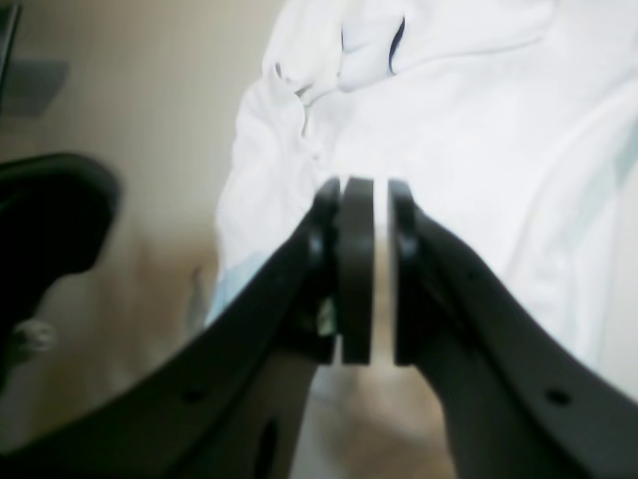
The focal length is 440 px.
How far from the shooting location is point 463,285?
0.251 feet

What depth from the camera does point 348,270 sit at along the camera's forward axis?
9.2cm

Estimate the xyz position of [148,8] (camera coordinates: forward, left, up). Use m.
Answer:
(0.483, 0.176, 0.243)

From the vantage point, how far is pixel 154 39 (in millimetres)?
463

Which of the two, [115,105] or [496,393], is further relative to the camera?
[115,105]

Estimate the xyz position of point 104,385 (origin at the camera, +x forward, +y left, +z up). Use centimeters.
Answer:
(43.2, 19.8, -13.6)

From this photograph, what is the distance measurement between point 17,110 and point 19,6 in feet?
0.821

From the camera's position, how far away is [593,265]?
0.157m

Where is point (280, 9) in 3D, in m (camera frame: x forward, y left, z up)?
(0.321, 0.027, 0.166)

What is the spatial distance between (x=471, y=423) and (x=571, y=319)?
11.0 centimetres

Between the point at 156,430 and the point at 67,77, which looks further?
the point at 67,77

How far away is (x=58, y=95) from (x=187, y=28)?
0.321 m

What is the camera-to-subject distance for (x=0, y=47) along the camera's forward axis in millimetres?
899

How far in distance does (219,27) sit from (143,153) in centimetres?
14.3

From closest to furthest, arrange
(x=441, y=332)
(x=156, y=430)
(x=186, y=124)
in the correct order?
(x=156, y=430)
(x=441, y=332)
(x=186, y=124)

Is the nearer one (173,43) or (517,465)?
(517,465)

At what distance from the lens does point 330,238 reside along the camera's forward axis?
0.323 ft

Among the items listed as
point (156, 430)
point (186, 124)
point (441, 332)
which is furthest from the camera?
point (186, 124)

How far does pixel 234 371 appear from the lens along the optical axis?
2.52 inches

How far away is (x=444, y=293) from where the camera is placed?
81 millimetres

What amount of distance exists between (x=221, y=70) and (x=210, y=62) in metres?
0.021

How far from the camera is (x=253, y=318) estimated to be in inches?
2.94
